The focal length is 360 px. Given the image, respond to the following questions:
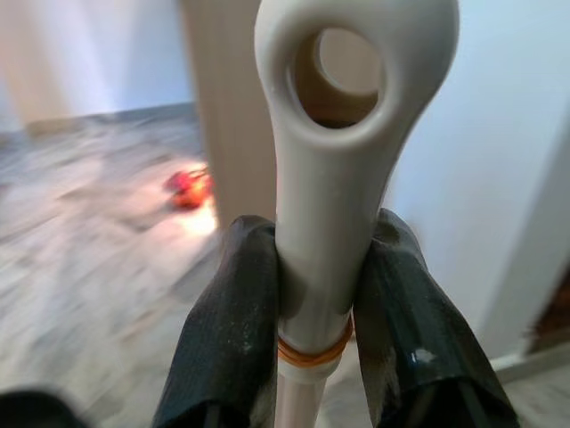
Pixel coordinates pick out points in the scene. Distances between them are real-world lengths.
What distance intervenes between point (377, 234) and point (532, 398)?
3.380ft

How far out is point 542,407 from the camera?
82.3cm

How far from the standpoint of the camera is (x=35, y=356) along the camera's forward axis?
0.945 m

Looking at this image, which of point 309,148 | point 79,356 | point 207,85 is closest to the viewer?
point 309,148

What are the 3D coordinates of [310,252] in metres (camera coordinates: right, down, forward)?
(0.005, 0.008, 0.073)

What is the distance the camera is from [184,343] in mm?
63

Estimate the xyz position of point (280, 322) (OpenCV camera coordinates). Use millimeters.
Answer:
(-2, 27, 89)

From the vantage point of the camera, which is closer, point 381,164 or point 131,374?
point 381,164

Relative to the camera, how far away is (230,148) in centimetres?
85.9

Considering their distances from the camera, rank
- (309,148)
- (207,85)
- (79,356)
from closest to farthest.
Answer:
1. (309,148)
2. (207,85)
3. (79,356)

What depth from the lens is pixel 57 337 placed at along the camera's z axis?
0.995 meters

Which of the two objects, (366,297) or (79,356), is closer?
(366,297)

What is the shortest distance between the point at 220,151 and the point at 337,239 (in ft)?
2.680

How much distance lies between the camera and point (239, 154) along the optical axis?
2.850 ft

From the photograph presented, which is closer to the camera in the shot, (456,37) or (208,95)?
(456,37)

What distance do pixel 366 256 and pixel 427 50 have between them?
0.042m

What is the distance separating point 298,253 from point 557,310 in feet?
3.160

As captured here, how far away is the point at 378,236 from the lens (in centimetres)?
8.2

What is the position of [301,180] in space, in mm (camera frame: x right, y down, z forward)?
(3, -6, 65)

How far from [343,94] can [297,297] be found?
0.145 feet

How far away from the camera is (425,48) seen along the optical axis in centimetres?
6.3

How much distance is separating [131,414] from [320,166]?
0.949 meters

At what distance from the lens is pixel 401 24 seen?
0.061 metres
